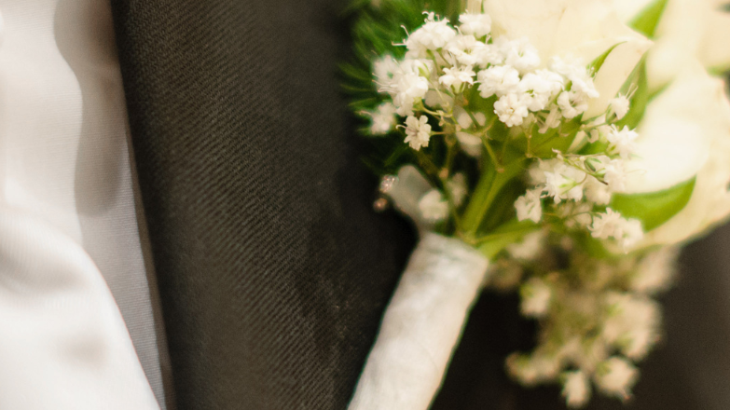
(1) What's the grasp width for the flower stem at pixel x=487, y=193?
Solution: 0.4cm.
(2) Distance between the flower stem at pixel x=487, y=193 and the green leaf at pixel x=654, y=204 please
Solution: 2.7cm.
